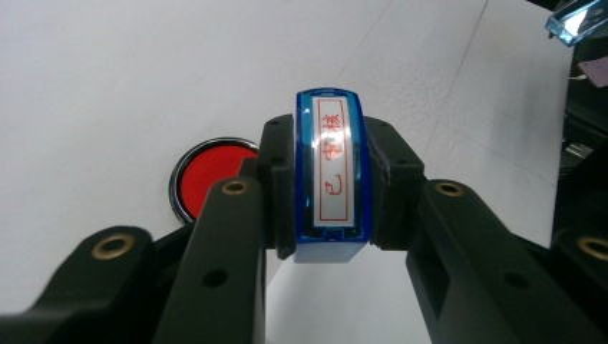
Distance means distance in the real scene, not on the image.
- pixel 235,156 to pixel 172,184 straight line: 4.1 cm
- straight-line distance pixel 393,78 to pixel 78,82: 24.7 cm
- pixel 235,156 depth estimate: 19.8 cm
